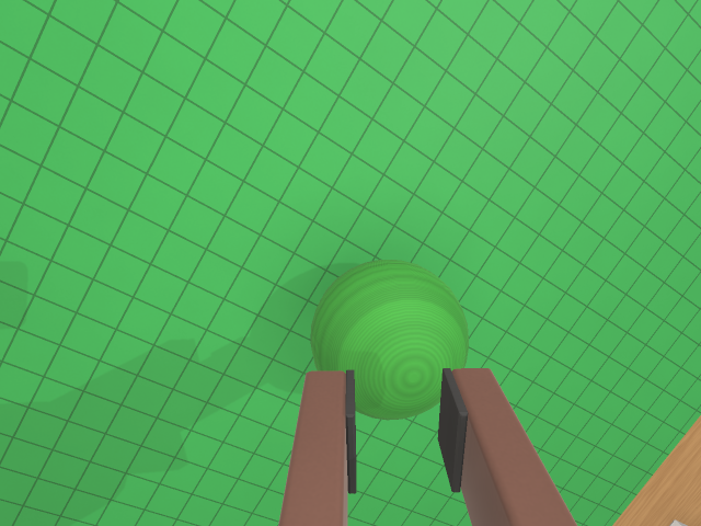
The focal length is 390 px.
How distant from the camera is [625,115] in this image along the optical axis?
17.9cm

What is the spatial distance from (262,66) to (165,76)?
1.38 inches

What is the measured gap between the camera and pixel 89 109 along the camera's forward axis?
142mm

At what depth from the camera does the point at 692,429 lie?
1.12 meters

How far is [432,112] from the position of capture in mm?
163

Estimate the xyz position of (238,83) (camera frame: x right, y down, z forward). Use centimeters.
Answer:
(-4.3, -6.8, 14.8)

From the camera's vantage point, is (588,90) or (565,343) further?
(565,343)

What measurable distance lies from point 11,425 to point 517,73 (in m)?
0.26

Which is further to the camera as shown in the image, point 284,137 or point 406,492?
point 406,492

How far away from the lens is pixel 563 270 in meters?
0.19

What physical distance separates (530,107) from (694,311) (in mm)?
153

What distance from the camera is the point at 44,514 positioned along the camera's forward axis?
179mm

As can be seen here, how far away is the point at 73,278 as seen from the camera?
0.511 ft

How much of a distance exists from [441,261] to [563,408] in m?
0.12

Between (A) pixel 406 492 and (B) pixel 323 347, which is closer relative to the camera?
(B) pixel 323 347

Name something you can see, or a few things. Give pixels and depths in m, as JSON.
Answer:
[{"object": "ball", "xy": [390, 335], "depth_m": 0.123}]

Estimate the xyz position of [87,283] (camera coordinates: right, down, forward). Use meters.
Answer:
(-0.106, 0.008, 0.157)

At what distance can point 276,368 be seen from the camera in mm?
181
